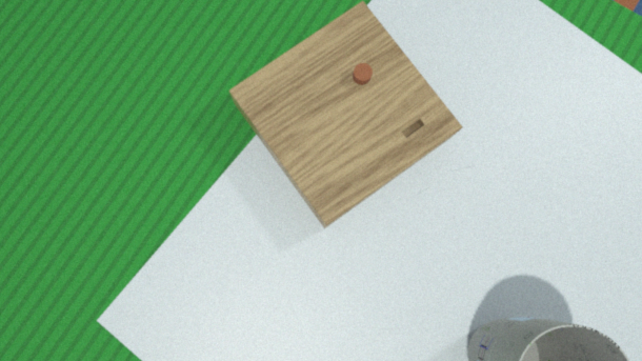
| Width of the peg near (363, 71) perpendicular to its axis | 0.6 in |
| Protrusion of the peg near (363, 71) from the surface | 0.3 in |
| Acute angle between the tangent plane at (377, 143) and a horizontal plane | 0° |
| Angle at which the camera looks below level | 80° |
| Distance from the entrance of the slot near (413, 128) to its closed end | 0.4 in |
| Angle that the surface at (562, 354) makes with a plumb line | 6° |
